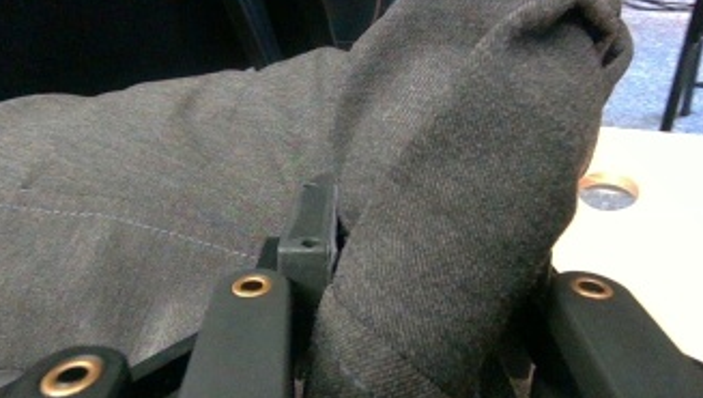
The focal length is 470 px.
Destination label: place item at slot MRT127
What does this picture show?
A close-up from a robot's gripper shows its black fingers with brass-coloured rings around a bunched-up piece of dark grey fabric, with a pale surface at the right.
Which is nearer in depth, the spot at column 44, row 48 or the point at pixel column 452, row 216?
The point at pixel column 452, row 216.
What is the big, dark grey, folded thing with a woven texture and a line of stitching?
It is a piece of grey cloth.
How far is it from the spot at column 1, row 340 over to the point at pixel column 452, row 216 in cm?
12.8 cm.
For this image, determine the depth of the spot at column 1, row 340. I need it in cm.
12.4 cm.
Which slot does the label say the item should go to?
MRT127
